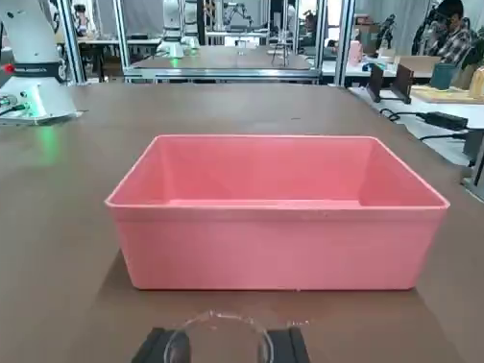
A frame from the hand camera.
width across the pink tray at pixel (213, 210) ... 30.3 cm.
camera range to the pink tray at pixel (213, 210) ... 33.2 cm.
